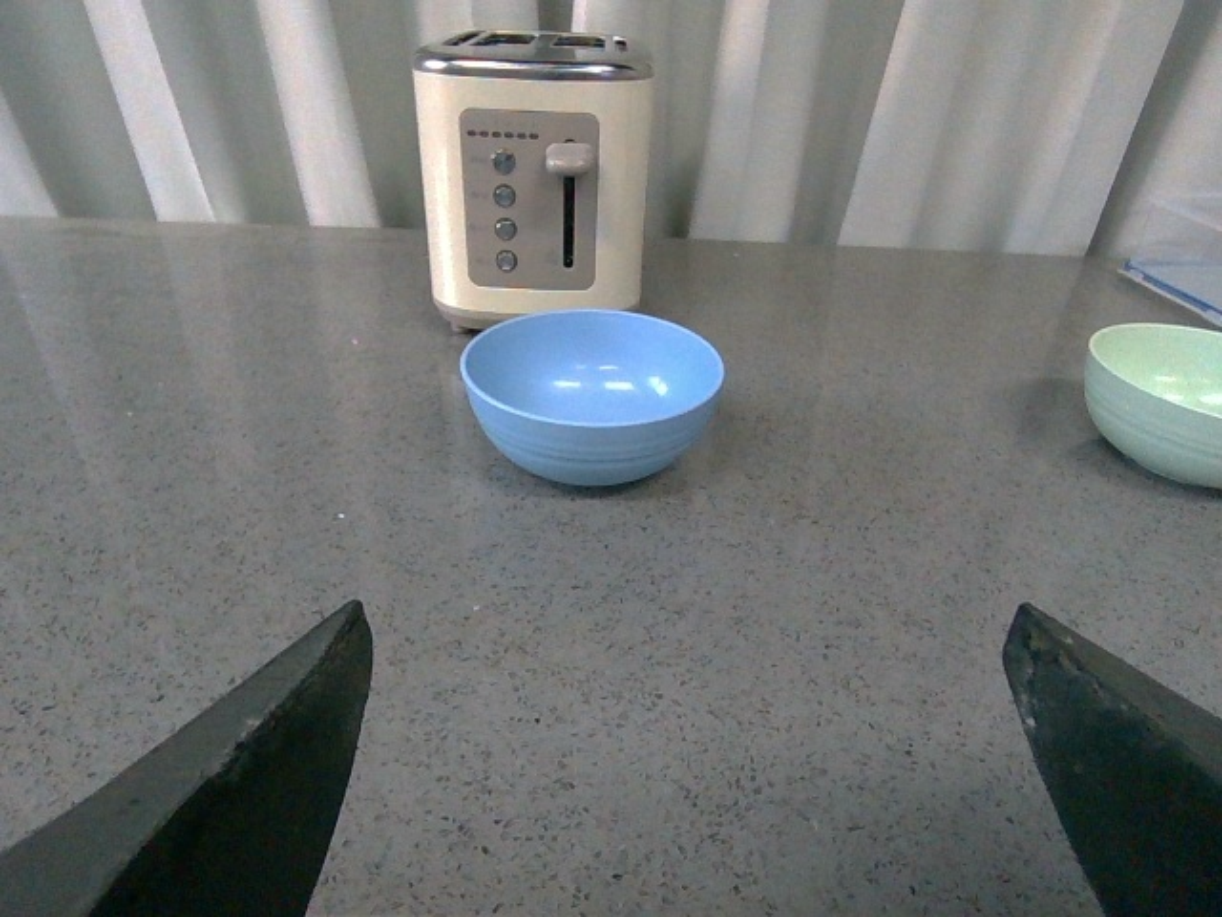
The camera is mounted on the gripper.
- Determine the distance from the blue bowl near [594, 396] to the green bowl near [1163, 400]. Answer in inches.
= 11.7
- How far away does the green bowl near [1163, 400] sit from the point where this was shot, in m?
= 0.381
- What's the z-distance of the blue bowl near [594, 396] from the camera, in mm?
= 452
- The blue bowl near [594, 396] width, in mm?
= 118
